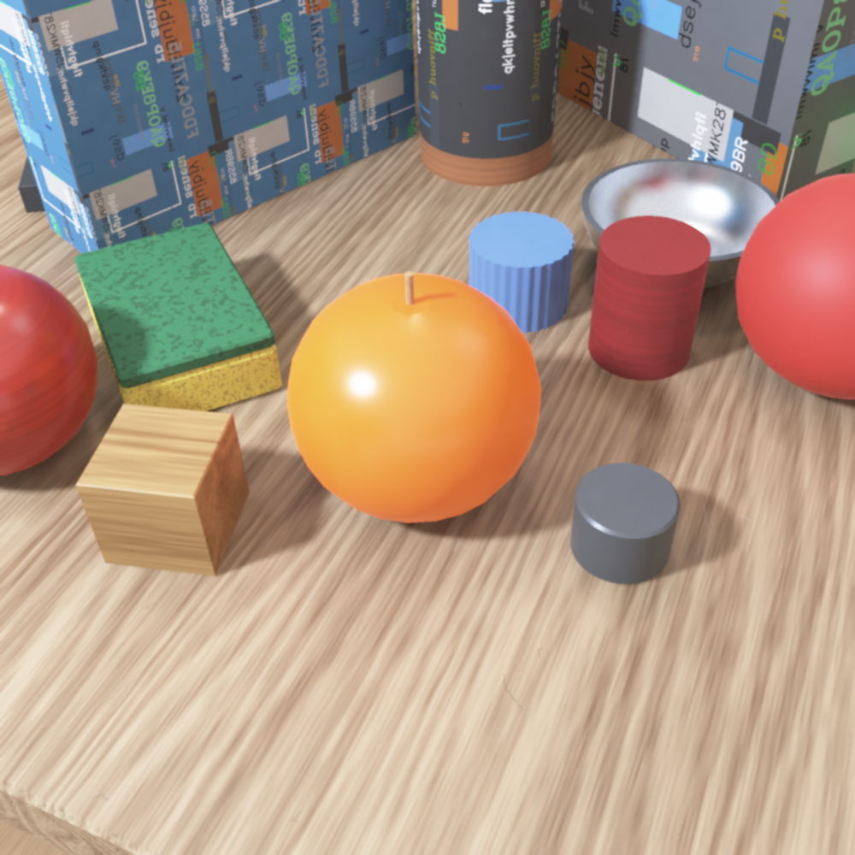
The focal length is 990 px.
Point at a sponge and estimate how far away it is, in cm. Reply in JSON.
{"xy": [179, 321], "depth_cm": 36.6}
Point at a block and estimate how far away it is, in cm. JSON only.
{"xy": [166, 489], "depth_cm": 29.0}
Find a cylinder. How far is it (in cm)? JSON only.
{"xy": [647, 297], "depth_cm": 35.2}
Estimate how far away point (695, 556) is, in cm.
31.4
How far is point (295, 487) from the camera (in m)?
0.34
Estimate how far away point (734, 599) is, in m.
0.30
